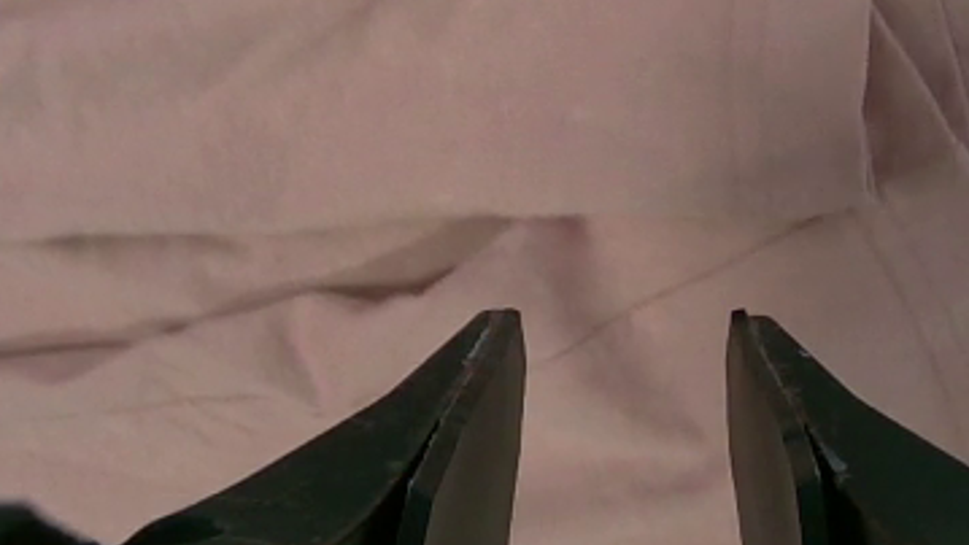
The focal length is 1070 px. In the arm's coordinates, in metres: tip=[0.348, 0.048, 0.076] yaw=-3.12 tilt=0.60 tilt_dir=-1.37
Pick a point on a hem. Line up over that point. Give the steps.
Hem: pixel (808, 31)
Going straight down, the gripper lands at: (670, 195)
Gap right in the image ≈ 0.028 m
Gap up in the image ≈ 0.034 m
Image right, in the arm's axes = (cos(yaw), sin(yaw)) = (cos(-3.12), sin(-3.12)) = (-1.000, -0.022)
Image up, in the arm's axes = (-sin(yaw), cos(yaw)) = (0.022, -1.000)
Move = gap right · image right + gap up · image up = 0.028 · (-1.000, -0.022) + 0.034 · (0.022, -1.000) = (-0.027, -0.035) m
Goal = tip + move = (0.348, 0.048) + (-0.027, -0.035) = (0.321, 0.013) m
Distance to move = √((-0.027)² + (-0.035)²) = 0.044 m
Lined up before moving (within 0.02 m)? 0.044 ≥ 0.02, so no
